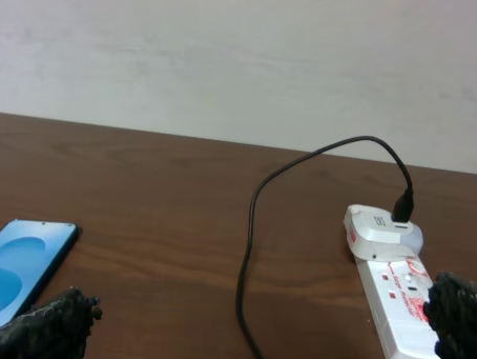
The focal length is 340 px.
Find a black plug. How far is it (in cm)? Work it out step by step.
Position in the image: (403, 206)
Endpoints: (398, 221), (409, 189)
Size in the image = sqrt((409 - 398)^2 + (221 - 189)^2) = 34 px
Actual size: about 3.6 cm
Distance = focal length * actual size / size in the image = 340 * 3.6 / 34 = 36.0 cm
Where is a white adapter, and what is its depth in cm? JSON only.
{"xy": [385, 241], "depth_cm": 33.3}
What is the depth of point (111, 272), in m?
0.329
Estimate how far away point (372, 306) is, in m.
0.315
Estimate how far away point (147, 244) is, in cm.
36.8
